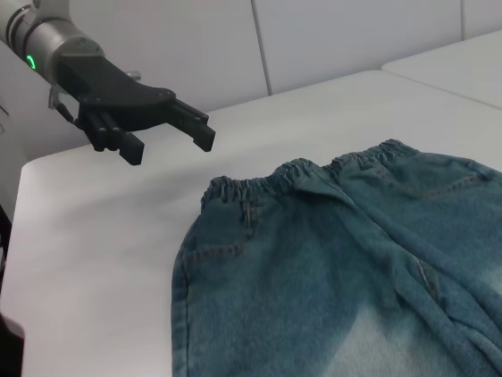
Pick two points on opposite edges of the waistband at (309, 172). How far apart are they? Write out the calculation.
True size ≈ 23.2 cm
Endpoints: (203, 197), (413, 148)
Size in the image = √((413 - 203)² + (197 - 148)²) = 216 px
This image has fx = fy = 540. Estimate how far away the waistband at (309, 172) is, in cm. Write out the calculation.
Distance from the camera = focal length · true size / size in the image = 540 · 23.2 / 216 = 58.0 cm
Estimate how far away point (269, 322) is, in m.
0.38
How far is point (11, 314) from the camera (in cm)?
44.6
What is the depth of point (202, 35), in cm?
82.5
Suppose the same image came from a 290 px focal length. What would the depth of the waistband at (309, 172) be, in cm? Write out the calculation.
Distance from the camera = focal length · true size / size in the image = 290 · 23.2 / 216 = 31.1 cm
